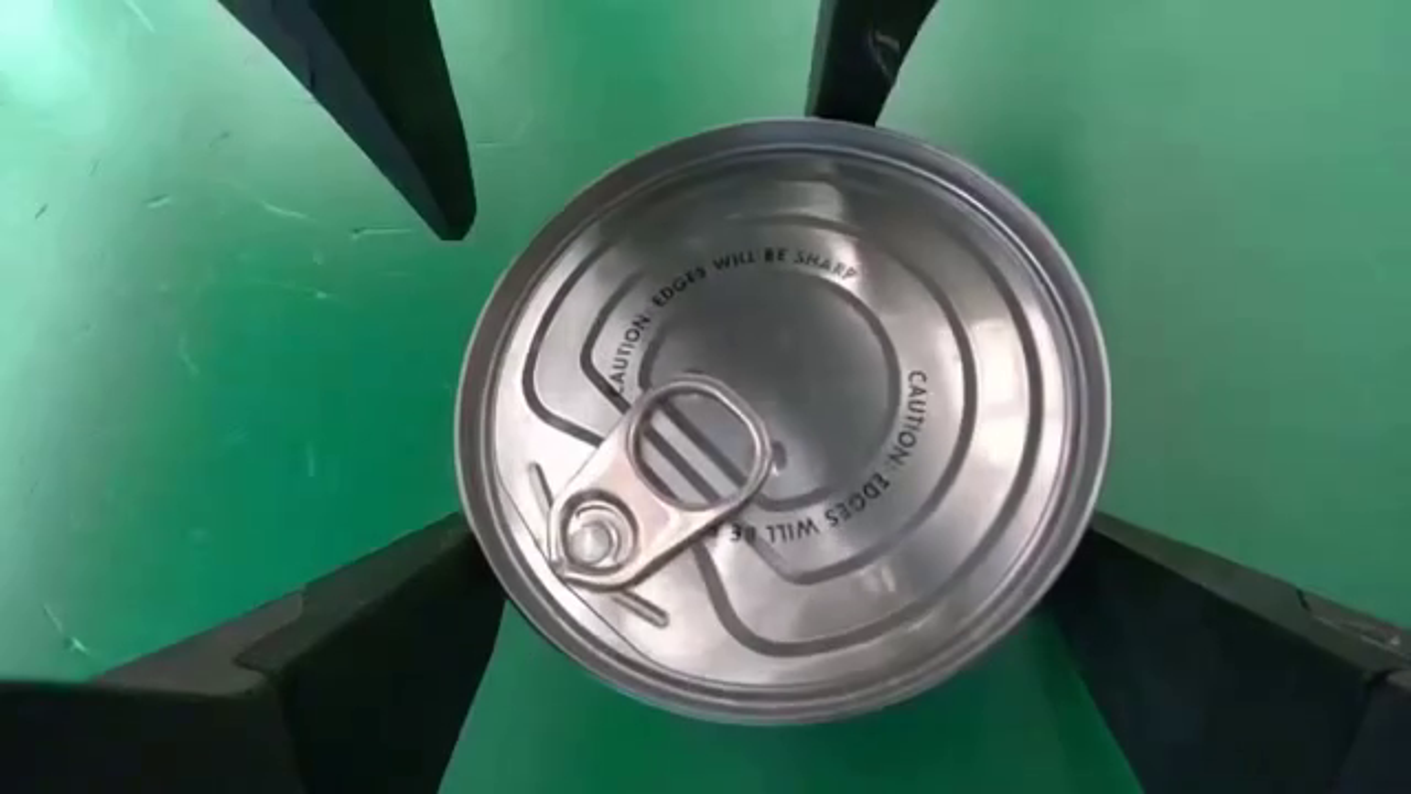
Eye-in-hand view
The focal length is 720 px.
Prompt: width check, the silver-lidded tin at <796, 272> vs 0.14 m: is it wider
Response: No.

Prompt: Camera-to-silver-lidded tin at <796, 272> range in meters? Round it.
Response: 0.09 m or so.

